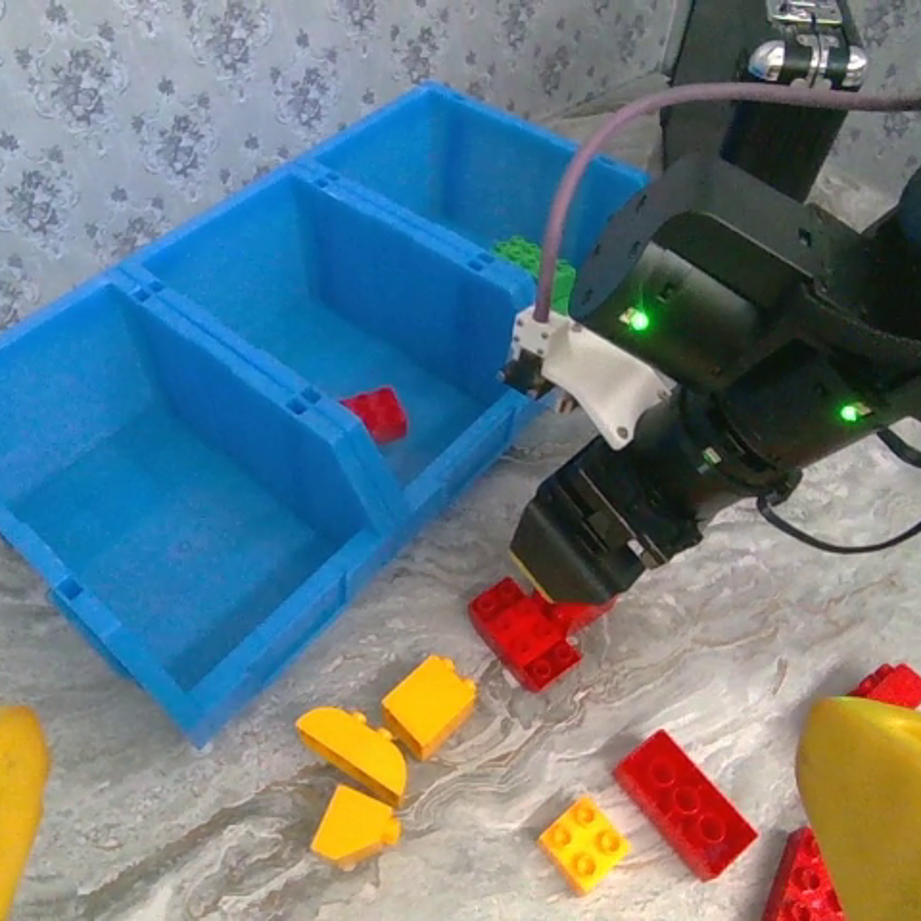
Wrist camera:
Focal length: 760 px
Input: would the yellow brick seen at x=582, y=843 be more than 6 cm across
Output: no
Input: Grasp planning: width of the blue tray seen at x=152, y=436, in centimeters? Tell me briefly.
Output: roughly 24.8 cm
